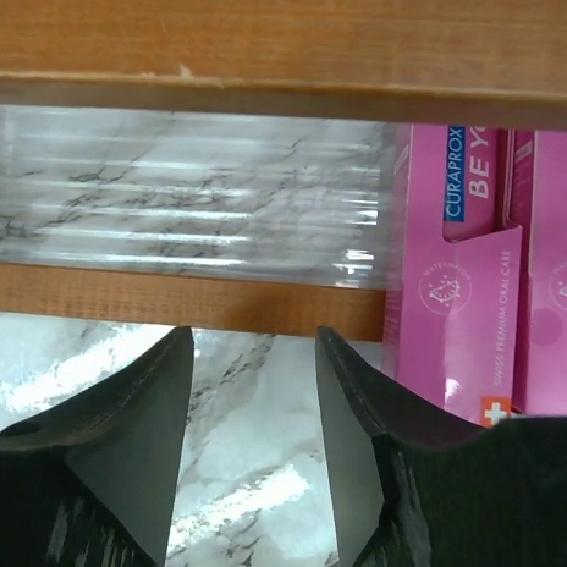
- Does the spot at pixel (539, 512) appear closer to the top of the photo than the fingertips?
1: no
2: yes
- 1
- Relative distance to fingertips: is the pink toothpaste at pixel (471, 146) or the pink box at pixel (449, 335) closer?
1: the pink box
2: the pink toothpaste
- 1
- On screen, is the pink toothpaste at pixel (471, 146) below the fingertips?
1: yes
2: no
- 2
